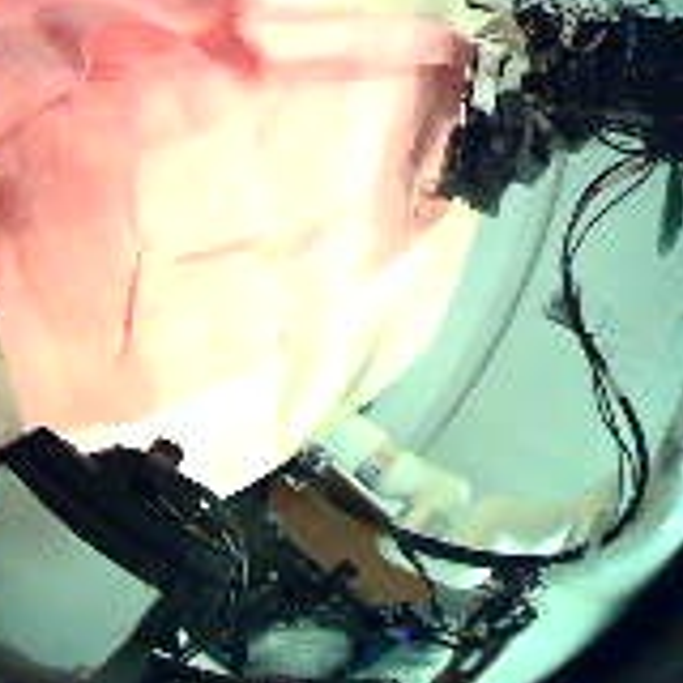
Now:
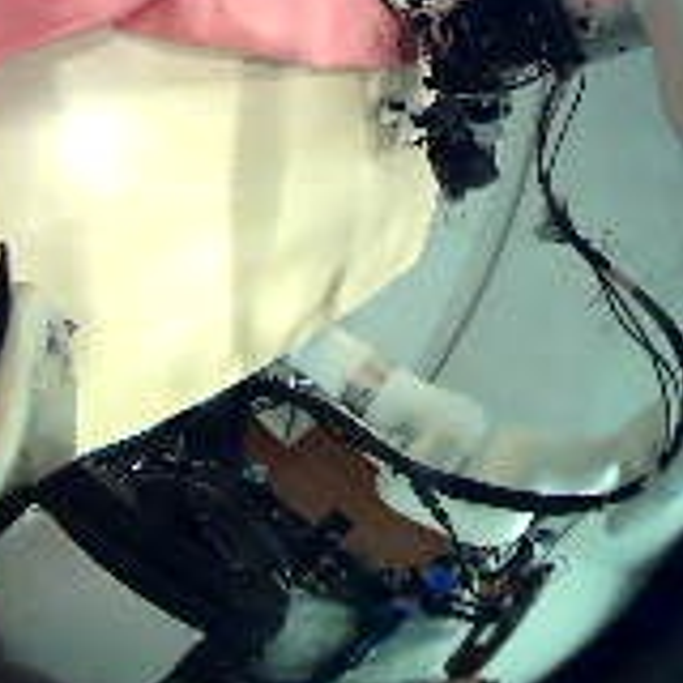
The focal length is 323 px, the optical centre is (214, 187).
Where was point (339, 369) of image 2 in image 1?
[359, 451]
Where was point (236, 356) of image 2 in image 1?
[279, 453]
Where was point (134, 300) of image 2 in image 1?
[221, 442]
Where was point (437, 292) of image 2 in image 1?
[448, 355]
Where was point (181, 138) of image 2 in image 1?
[271, 349]
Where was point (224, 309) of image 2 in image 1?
[277, 429]
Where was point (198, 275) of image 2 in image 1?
[265, 417]
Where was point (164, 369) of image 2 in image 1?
[229, 471]
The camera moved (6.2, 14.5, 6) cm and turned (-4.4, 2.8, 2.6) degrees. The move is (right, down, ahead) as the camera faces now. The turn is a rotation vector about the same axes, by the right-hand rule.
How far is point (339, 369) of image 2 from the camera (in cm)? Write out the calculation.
In image 1: (359, 451)
Lens distortion: too large to triangulate
Estimated depth ≈ 40.0 cm
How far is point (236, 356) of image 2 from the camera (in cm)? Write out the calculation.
In image 1: (279, 453)
Lens distortion: too large to triangulate
Estimated depth ≈ 32.5 cm
